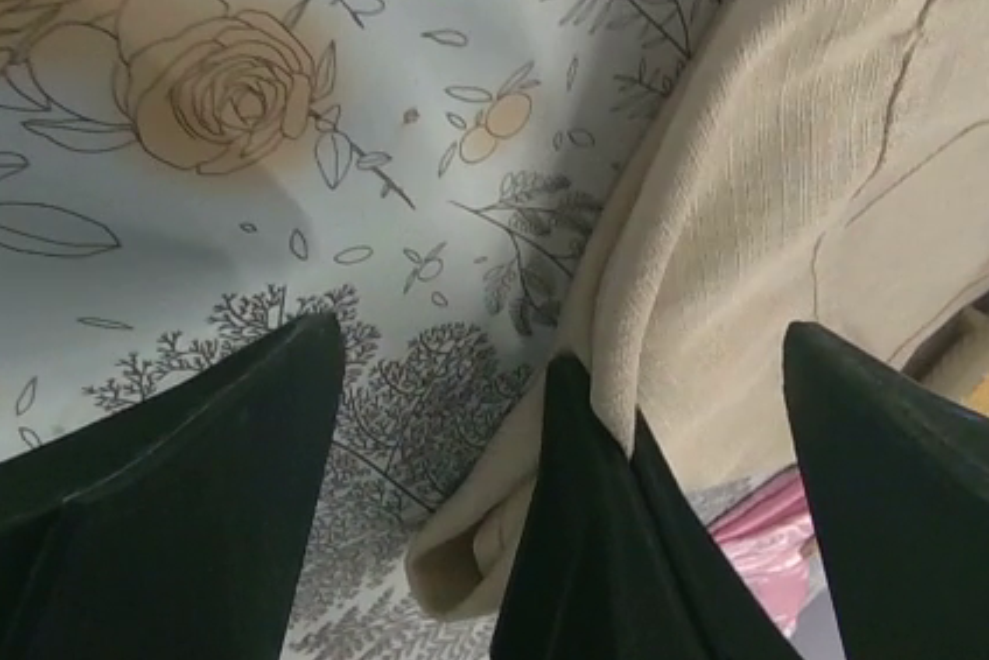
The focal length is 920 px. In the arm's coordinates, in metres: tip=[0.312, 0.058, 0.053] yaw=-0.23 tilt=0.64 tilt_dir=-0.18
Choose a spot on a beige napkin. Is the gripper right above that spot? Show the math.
Beige napkin: pixel (868, 141)
Going straight down, the gripper lands at: (440, 201)
Offset right in the image ≈ 0.100 m
Offset up in the image ≈ -0.023 m (as if seen from straight overhead; perspective puts the point's pixel above the landing spot)
Image right, in the arm's axes = (cos(yaw), sin(yaw)) = (cos(-0.23), sin(-0.23)) = (0.974, -0.228)
Image up, in the arm's axes = (-sin(yaw), cos(yaw)) = (0.228, 0.974)
Move = offset right × image right + offset up × image up = 0.100 × (0.974, -0.228) + (-0.023) × (0.228, 0.974) = (0.092, -0.045) m
Target = tip + move = (0.312, 0.058) + (0.092, -0.045) = (0.404, 0.013) m
Distance to move = √(0.092² + (-0.045)²) = 0.102 m
Lined up (within 0.02 m)? 0.102 ≥ 0.02, so no
